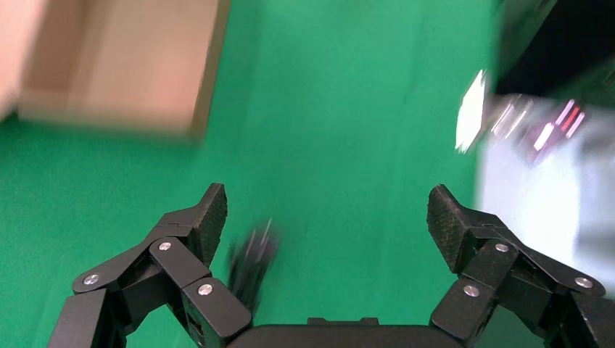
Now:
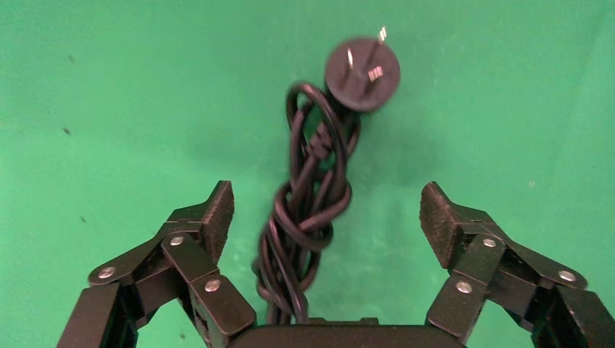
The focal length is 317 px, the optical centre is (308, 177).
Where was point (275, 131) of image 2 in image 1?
[225, 255]
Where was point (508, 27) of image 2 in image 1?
[347, 207]
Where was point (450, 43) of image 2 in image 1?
[318, 214]
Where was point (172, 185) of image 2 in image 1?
hidden
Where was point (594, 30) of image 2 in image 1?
[387, 212]
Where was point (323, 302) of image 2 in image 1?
out of view
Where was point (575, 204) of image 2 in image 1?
[390, 303]
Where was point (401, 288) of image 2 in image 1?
out of view
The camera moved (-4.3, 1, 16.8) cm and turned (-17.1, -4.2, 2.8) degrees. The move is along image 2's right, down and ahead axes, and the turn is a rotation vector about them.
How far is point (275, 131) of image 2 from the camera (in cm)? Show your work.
In image 1: (225, 255)
Lens distortion: small
Corrected for the turn = (225, 255) rotated by (17.1, 4.2, -2.8) degrees = (253, 162)
Parallax in y = 162 − 131 = 31 px
Pixels from centre = 162 − 177 = -15 px
Depth = (focal length × move down − pixels from centre × move ahead) / parallax = (317 × 1 − (-15) × 16.8) / 31 = (317 − (-252)) / 31 = 569 / 31 = 18.4 cm
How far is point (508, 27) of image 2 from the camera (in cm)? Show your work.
In image 1: (347, 207)
Lens distortion: small
Corrected for the turn = (347, 207) rotated by (17.1, 4.2, -2.8) degrees = (371, 109)
Parallax in x = 371 − 508 = -137 px
Pixels from centre = 371 − 308 = 63 px
Depth = (focal length × move right − pixels from centre × move ahead) / parallax = (317 × (-4.3) − 63 × 16.8) / (-137) = (-1363.1 − 1058.4) / (-137) = -2421.5 / (-137) = 17.7 cm
